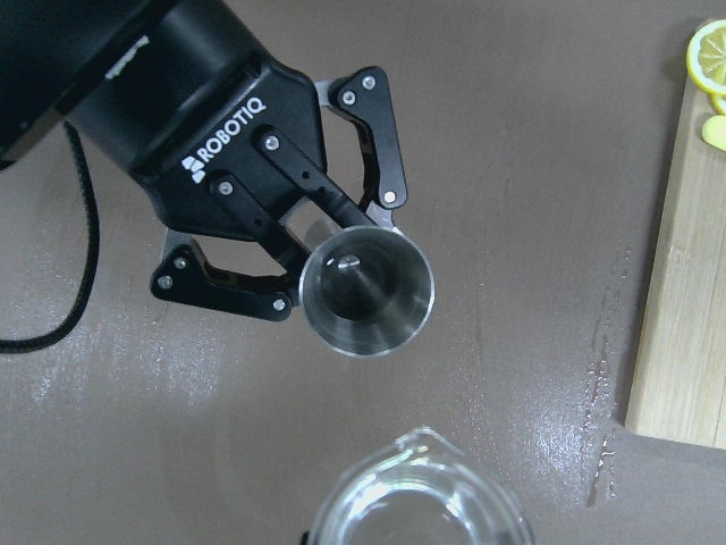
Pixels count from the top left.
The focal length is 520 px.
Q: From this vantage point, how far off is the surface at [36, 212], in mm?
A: Approximately 417mm.
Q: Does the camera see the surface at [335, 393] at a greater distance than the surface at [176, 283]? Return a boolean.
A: True
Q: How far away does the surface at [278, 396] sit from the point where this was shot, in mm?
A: Approximately 421mm.
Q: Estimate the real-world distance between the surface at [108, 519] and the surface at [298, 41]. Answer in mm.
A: Approximately 413mm.
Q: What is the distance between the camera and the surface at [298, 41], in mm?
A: Approximately 417mm.
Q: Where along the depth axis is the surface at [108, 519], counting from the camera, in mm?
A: Approximately 422mm.
